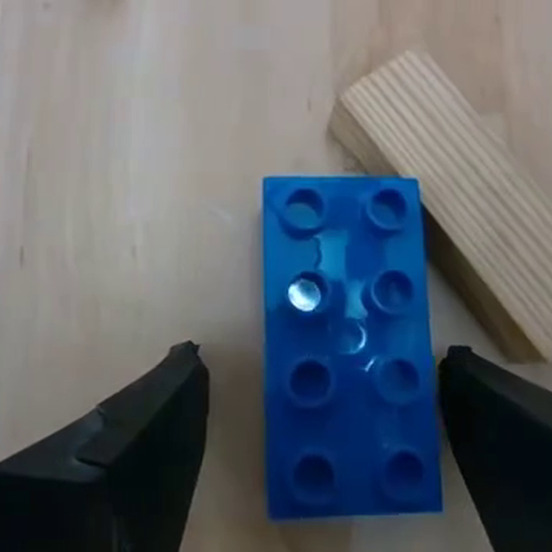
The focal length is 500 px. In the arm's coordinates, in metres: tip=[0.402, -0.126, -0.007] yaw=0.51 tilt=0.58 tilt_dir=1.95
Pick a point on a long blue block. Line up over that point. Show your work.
Long blue block: pixel (353, 423)
Going straight down, the gripper lands at: (326, 367)
Offset right in the picture ≈ 0.002 m
Offset up in the picture ≈ -0.011 m
Picture right, in the arm's axes = (cos(yaw), sin(yaw)) = (cos(0.51), sin(0.51)) = (0.873, 0.488)
Picture up, in the arm's axes = (-sin(yaw), cos(yaw)) = (-0.488, 0.873)
Move = offset right × picture right + offset up × picture up = 0.002 × (0.873, 0.488) + (-0.011) × (-0.488, 0.873) = (0.007, -0.009) m
New position = tip + move = (0.402, -0.126) + (0.007, -0.009) = (0.409, -0.135) m
Distance to move = √(0.007² + (-0.009)²) = 0.011 m
Lined up already (within 0.02 m)? 0.011 < 0.02, so yes
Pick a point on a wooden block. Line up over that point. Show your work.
Wooden block: pixel (537, 292)
Going straight down, the gripper lands at: (326, 367)
Offset right in the picture ≈ 0.043 m
Offset up in the picture ≈ 0.015 m
Picture right, in the arm's axes = (cos(yaw), sin(yaw)) = (cos(0.51), sin(0.51)) = (0.873, 0.488)
Picture up, in the arm's axes = (-sin(yaw), cos(yaw)) = (-0.488, 0.873)
Move = offset right × picture right + offset up × picture up = 0.043 × (0.873, 0.488) + 0.015 × (-0.488, 0.873) = (0.030, 0.034) m
New position = tip + move = (0.402, -0.126) + (0.030, 0.034) = (0.432, -0.092) m
Distance to move = √(0.030² + 0.034²) = 0.045 m
Lined up already (within 0.02 m)? 0.045 ≥ 0.02, so no
